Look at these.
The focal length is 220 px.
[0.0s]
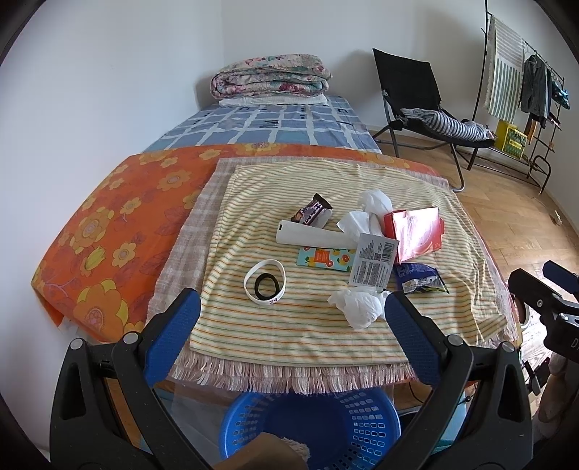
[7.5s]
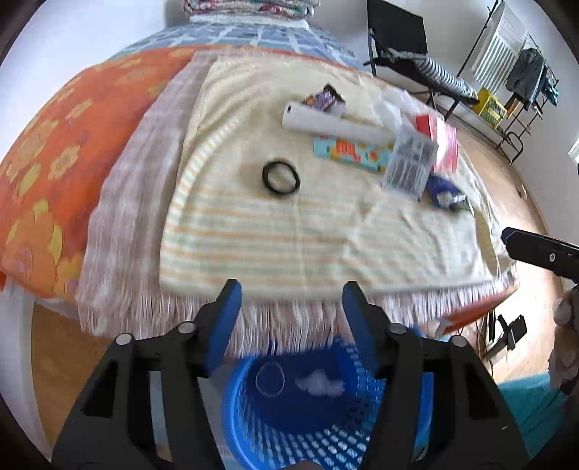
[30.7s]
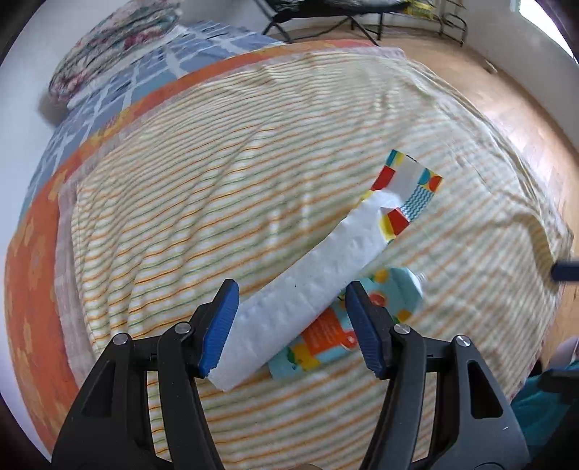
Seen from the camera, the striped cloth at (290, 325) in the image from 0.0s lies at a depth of 26.7 centimeters.
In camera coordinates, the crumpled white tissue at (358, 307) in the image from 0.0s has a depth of 25.4 centimeters.
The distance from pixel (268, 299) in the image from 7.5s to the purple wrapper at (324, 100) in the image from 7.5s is 26.6 centimeters.
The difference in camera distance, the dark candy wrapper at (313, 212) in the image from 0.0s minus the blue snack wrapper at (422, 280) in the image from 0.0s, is 10.9 centimeters.
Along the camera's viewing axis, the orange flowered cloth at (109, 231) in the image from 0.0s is 40.4 centimeters out.
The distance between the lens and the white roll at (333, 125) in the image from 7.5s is 24.8 centimeters.
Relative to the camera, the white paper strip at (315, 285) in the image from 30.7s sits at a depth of 11.7 centimeters.
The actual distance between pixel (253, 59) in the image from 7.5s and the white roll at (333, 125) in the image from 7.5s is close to 26.0 centimeters.
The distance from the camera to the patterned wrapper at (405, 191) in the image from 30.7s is 13.0 centimeters.
